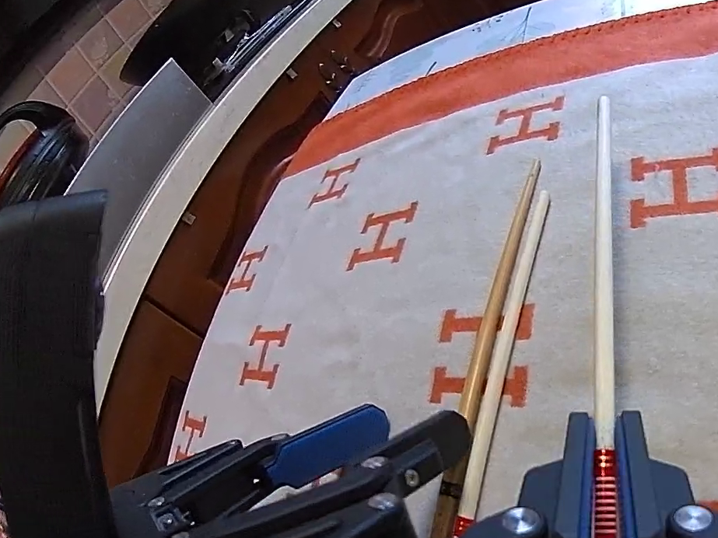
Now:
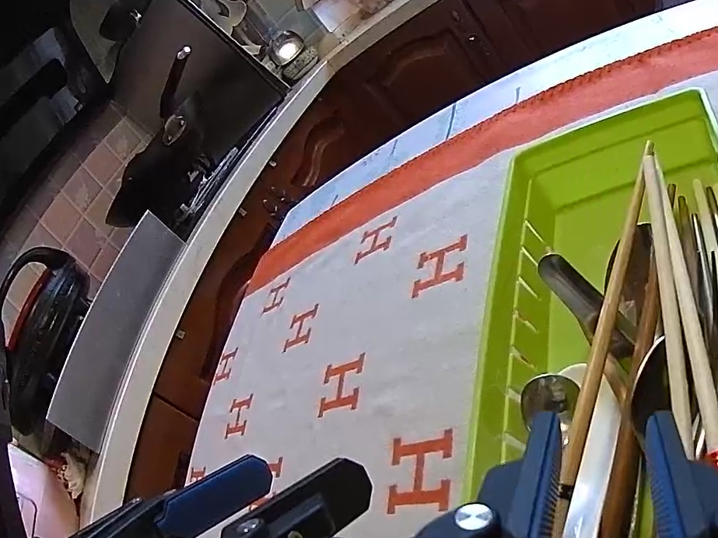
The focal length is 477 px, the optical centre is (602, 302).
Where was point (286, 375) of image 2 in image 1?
[356, 309]
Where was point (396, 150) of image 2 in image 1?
[531, 19]
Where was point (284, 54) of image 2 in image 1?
out of view
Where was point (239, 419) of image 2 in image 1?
[266, 360]
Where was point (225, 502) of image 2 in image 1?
moved
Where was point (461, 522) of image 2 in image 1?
on the gripper
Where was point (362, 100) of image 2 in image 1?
out of view
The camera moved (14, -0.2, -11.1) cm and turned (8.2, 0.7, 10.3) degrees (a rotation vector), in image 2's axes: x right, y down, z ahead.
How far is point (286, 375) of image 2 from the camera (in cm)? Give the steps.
Same point in image 1: (356, 309)
Lens distortion: too large to triangulate
Estimated depth ≈ 33.9 cm
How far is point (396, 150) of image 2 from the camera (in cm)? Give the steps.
Same point in image 1: (531, 19)
Lens distortion: too large to triangulate
Estimated depth ≈ 51.3 cm
